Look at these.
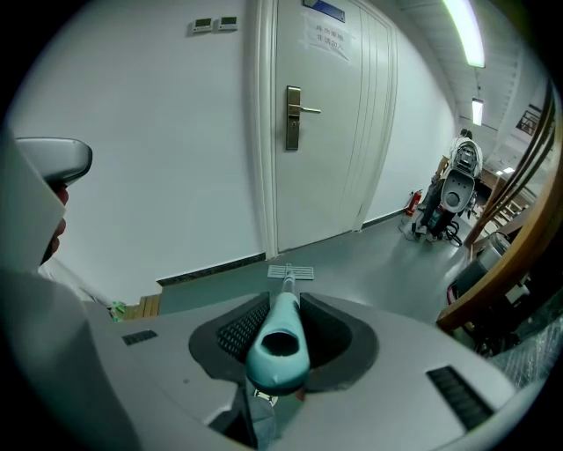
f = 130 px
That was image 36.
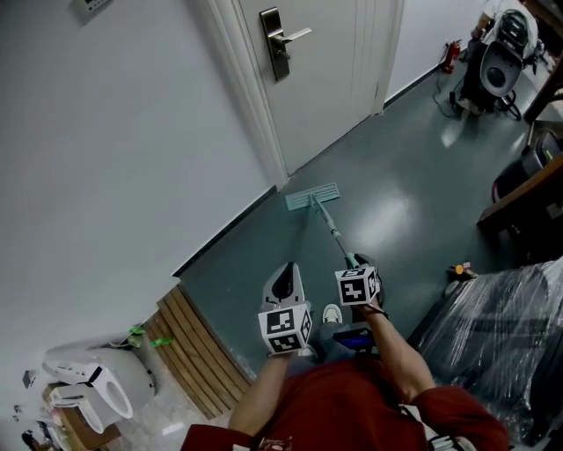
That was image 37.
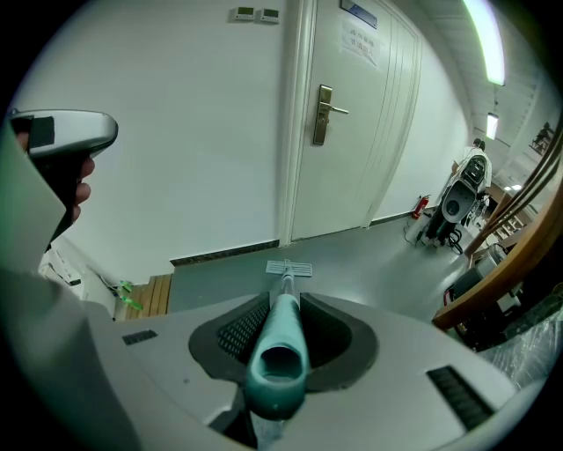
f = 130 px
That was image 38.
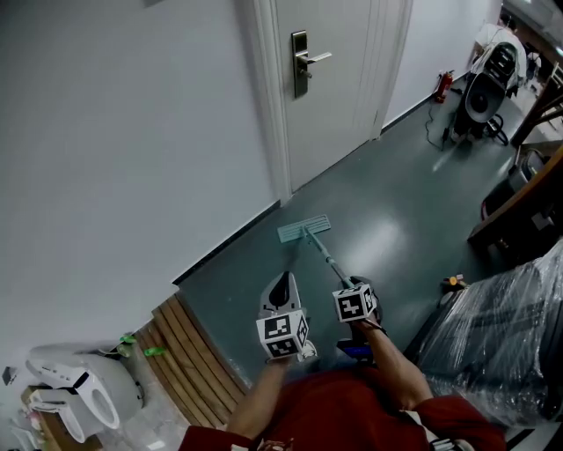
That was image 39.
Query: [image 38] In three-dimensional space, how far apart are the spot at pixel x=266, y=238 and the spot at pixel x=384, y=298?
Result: Roughly 1227 mm
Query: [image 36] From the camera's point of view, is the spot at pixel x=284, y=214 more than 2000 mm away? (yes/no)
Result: No
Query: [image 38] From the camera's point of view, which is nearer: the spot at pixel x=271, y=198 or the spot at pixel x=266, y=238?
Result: The spot at pixel x=271, y=198
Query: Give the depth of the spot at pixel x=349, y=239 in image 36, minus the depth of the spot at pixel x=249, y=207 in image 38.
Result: 552 mm
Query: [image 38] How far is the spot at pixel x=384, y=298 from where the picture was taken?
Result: Roughly 946 mm
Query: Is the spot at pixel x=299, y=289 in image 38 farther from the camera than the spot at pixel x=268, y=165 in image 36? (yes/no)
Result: Yes
